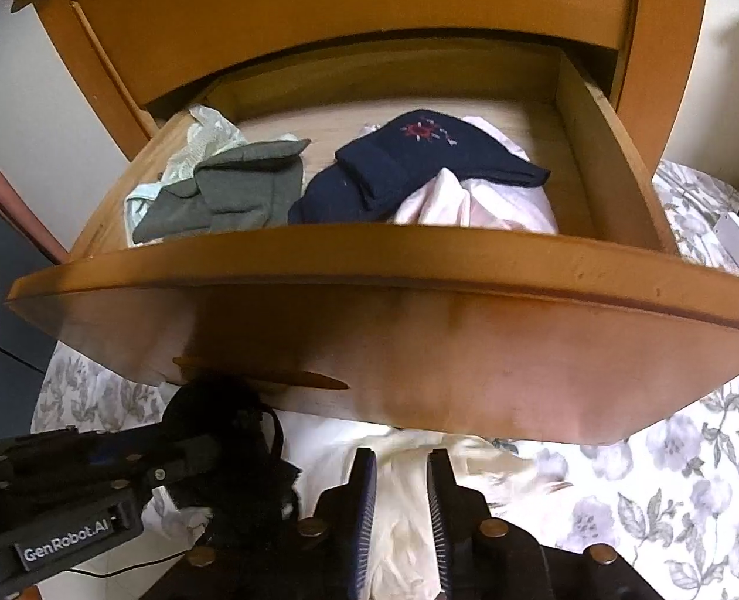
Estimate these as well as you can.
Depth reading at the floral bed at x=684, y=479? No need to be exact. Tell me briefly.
Estimated at 9 inches.
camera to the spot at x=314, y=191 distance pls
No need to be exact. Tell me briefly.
Depth: 9 inches.
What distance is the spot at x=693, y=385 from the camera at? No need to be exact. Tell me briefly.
Depth: 3 inches.
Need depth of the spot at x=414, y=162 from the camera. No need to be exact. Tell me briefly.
Close to 7 inches.
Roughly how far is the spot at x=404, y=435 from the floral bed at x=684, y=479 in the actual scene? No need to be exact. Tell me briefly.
Around 12 inches, point to point.
